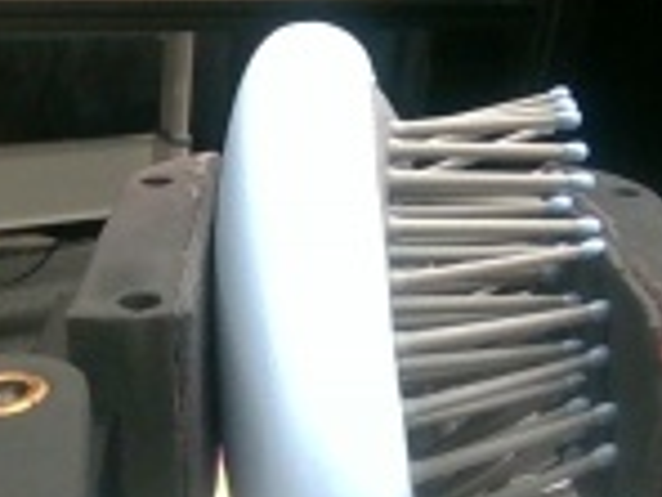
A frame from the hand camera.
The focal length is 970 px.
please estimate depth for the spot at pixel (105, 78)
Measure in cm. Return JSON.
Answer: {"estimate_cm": 183.5}
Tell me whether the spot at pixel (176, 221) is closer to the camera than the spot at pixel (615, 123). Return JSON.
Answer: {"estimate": true}
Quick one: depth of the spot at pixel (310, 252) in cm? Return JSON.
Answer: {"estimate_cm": 9.0}
